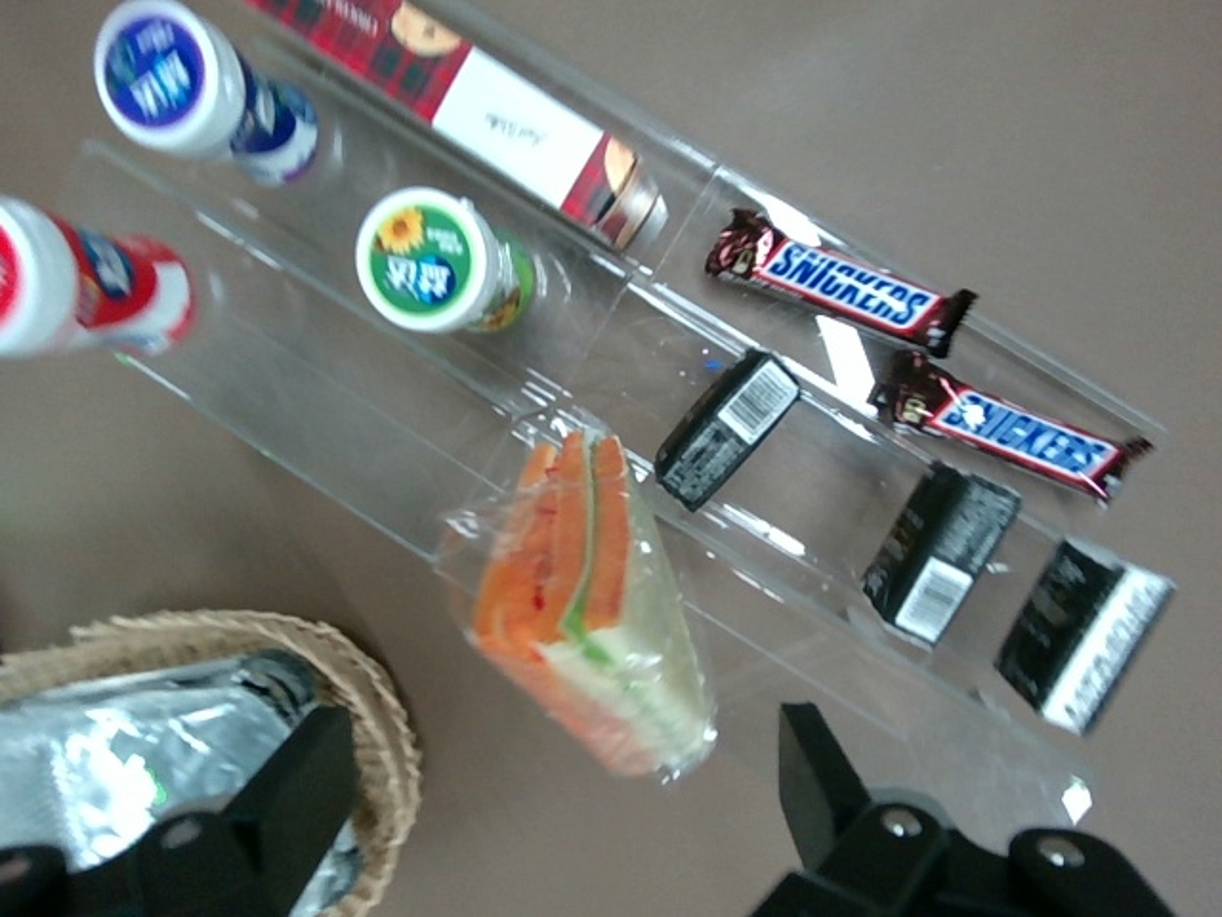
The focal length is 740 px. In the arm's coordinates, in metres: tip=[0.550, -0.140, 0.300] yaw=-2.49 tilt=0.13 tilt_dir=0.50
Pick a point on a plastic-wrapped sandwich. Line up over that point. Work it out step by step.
Plastic-wrapped sandwich: pixel (579, 606)
Where the gripper would land: (609, 628)
Gap right in the picture: about -0.009 m
Gap up in the picture: about 0.004 m
Picture right, in the arm's axes = (cos(yaw), sin(yaw)) = (cos(-2.49), sin(-2.49)) = (-0.795, -0.606)
Picture up, in the arm's axes = (-sin(yaw), cos(yaw)) = (0.606, -0.795)
Move = gap right * picture right + gap up * picture up = -0.009 * (-0.795, -0.606) + 0.004 * (0.606, -0.795) = (0.010, 0.002) m
Goal = tip + move = (0.550, -0.140) + (0.010, 0.002) = (0.560, -0.138) m
Length of the move = sqrt(0.010^2 + 0.002^2) = 0.010 m
Already lined up (within 0.02 m)? 0.010 < 0.02, so yes
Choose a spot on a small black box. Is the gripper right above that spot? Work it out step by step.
Small black box: pixel (951, 524)
Where the gripper would land: (609, 628)
Gap right in the picture: about 0.127 m
Gap up in the picture: about 0.006 m
Picture right, in the arm's axes = (cos(yaw), sin(yaw)) = (cos(-2.49), sin(-2.49)) = (-0.795, -0.606)
Picture up, in the arm's axes = (-sin(yaw), cos(yaw)) = (0.606, -0.795)
Move = gap right * picture right + gap up * picture up = 0.127 * (-0.795, -0.606) + 0.006 * (0.606, -0.795) = (-0.097, -0.082) m
Goal = tip + move = (0.550, -0.140) + (-0.097, -0.082) = (0.453, -0.222) m
Length of the move = sqrt((-0.097)^2 + (-0.082)^2) = 0.127 m
Lined up (within 0.02 m)? 0.127 >= 0.02, so no
